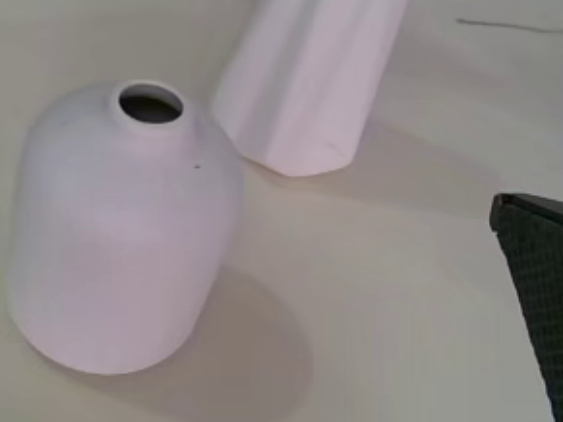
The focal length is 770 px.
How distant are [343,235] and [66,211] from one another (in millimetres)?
163

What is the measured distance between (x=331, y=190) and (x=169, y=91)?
0.504ft

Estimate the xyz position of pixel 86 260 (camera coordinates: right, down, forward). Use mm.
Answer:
(-57, 14, 219)

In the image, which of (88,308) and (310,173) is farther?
(310,173)

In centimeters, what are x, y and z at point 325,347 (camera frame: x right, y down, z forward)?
(1.6, 5.1, 30.1)

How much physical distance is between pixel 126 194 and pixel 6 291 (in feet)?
0.293

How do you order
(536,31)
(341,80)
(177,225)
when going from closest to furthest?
(177,225)
(341,80)
(536,31)

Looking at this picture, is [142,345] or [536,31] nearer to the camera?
[142,345]

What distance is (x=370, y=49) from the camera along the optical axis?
32.3 cm

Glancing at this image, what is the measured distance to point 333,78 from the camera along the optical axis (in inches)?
12.85

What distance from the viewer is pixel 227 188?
0.229 meters

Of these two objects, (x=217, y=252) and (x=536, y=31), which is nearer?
(x=217, y=252)

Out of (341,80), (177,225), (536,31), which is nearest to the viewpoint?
(177,225)

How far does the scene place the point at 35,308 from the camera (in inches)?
9.48

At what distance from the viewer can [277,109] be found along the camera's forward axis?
33.5cm

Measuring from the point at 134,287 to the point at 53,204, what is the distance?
0.034 m

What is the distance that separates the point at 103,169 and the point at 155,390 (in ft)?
0.303

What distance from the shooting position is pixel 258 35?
32.9cm

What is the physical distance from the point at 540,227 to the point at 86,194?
0.472 feet

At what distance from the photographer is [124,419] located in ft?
0.838

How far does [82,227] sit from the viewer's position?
0.214 m

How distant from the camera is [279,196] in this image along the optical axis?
1.159ft

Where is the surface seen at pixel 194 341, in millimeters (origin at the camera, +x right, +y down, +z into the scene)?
(-32, 48, 284)
